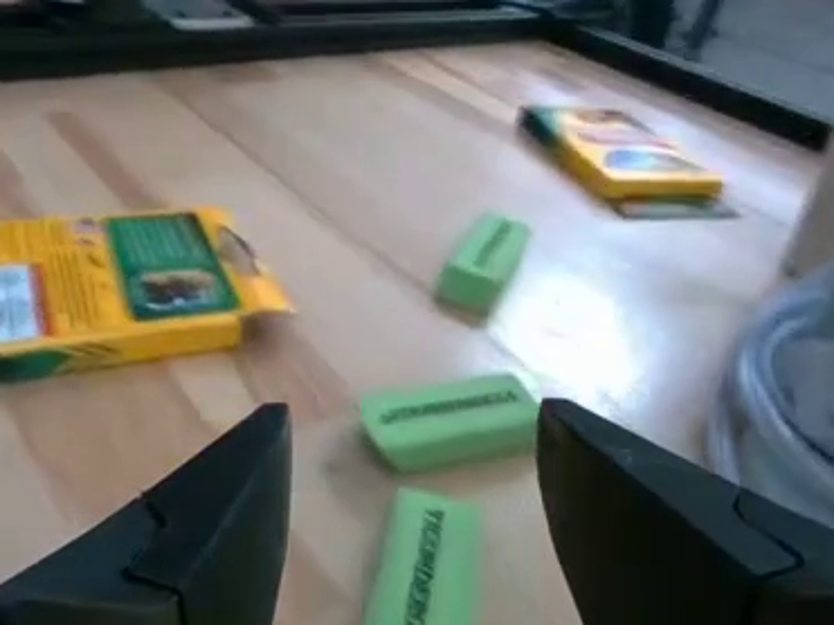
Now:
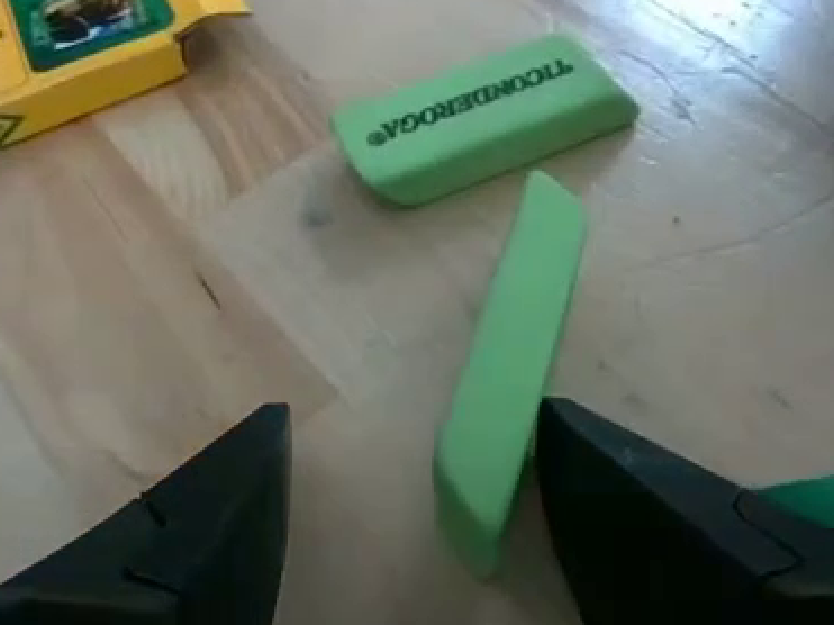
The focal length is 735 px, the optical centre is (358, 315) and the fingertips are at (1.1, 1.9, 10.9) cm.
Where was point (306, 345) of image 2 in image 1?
[321, 555]
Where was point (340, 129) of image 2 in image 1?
[361, 407]
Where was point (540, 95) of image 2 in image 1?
[494, 412]
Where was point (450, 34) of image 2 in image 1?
[430, 358]
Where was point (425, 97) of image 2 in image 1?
[420, 397]
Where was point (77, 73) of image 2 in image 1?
[162, 328]
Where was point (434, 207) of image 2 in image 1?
[419, 476]
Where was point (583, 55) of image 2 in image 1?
[524, 390]
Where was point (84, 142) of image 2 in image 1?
[157, 378]
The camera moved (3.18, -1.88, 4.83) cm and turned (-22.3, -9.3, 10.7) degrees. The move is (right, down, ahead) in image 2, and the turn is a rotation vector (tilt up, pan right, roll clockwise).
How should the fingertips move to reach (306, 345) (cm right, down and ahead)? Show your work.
In image 1: (321, 555)
Lens distortion: small
Without the rotation = (321, 555) rotated by (22.3, 9.3, -10.7) degrees = (458, 254)
Parallax in x = 458 - 306 = 152 px
Pixels from centre = 458 - 358 = 100 px
Depth = (focal length * move right - pixels from centre * move ahead) / parallax = (735 * 3.18 - 100 * 4.83) / 152 = (2337.3 - 483) / 152 = 1854.3 / 152 = 12.2 cm
Right of the camera = (x - centre x) * depth / focal length = (306 - 358) * 12.2 / 735 = -0.9 cm
Down from the camera = (y - centre y) * depth / focal length = (345 - 315) * 12.2 / 735 = 0.5 cm
Offset = (right, down, depth) - fingertips = (-0.9, 0.5, 12.2) - (1.1, 1.9, 10.9) = (-2.0, -1.4, 1.3) cm
Between the fingers? no
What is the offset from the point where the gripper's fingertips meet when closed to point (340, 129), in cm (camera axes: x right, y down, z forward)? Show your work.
In image 1: (361, 407)
Lens distortion: small
Without the rotation = (361, 407) rotated by (22.3, 9.3, -10.7) degrees = (474, 102)
Parallax in x = 474 - 340 = 134 px
Pixels from centre = 474 - 358 = 116 px
Depth = (focal length * move right - pixels from centre * move ahead) / parallax = (735 * 3.18 - 116 * 4.83) / 134 = (2337.3 - 560.28) / 134 = 1777.02 / 134 = 13.3 cm
Right of the camera = (x - centre x) * depth / focal length = (340 - 358) * 13.3 / 735 = -0.3 cm
Down from the camera = (y - centre y) * depth / focal length = (129 - 315) * 13.3 / 735 = -3.4 cm
Offset = (right, down, depth) - fingertips = (-0.3, -3.4, 13.3) - (1.1, 1.9, 10.9) = (-1.4, -5.3, 2.4) cm
Between the fingers? no
